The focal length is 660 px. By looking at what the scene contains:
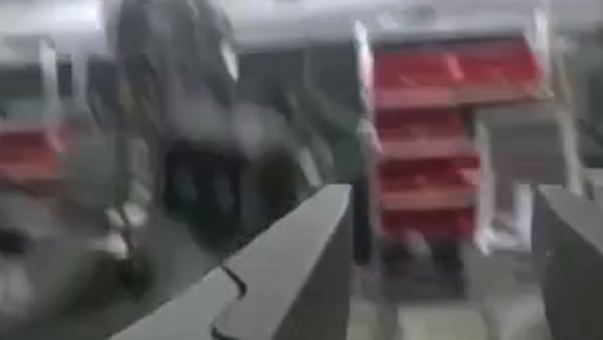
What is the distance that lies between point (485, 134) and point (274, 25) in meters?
1.62

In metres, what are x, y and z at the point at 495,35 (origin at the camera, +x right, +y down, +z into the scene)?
(1.152, -0.791, 3.756)

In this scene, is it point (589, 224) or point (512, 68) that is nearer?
point (589, 224)

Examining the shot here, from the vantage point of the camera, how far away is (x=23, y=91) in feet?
14.20

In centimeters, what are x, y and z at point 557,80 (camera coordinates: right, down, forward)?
(148.2, -51.1, 365.2)

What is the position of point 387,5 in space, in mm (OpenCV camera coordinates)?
(533, -1014, 3970)

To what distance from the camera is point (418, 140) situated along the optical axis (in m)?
3.78

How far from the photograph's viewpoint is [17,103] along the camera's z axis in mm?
4327

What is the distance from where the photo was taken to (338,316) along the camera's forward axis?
0.306 ft

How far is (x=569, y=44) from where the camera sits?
3667 millimetres

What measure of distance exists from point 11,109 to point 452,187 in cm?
276.5

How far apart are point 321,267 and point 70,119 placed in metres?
4.44

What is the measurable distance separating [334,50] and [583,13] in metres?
1.52

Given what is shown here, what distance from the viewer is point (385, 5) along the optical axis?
3977 mm

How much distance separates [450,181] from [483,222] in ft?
1.70

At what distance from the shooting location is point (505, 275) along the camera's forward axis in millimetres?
3571

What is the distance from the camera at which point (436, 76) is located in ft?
12.42

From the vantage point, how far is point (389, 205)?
3.71 meters

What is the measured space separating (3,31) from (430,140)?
2.76m
